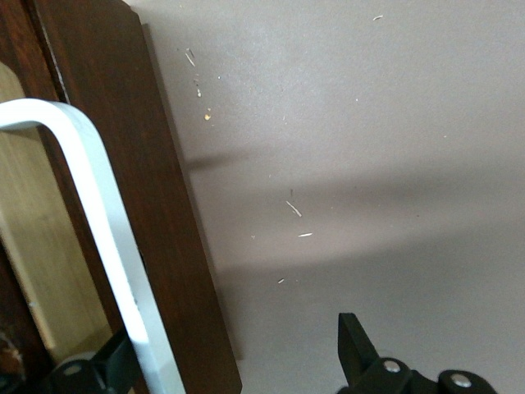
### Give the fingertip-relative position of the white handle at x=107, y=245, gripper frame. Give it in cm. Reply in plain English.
Estimate: 4.7 centimeters to the left, 5.0 centimeters up and 4.5 centimeters back.

